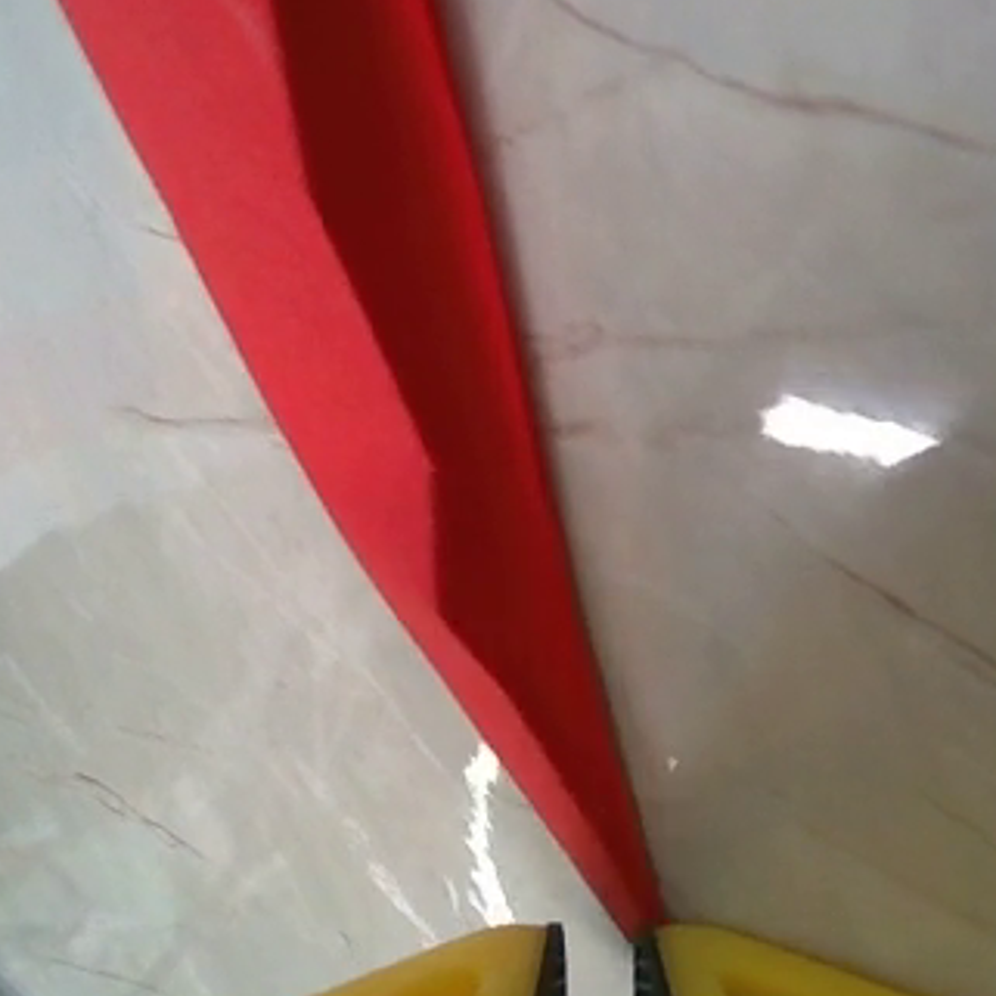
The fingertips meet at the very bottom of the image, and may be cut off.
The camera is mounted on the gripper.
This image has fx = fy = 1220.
At what distance from the camera does the red dart at (352, 243) appear in centimeters? Answer: 8.2 centimeters.
Should the end effector go left or right so it's aligned with the red dart at (352, 243)? Answer: Left.
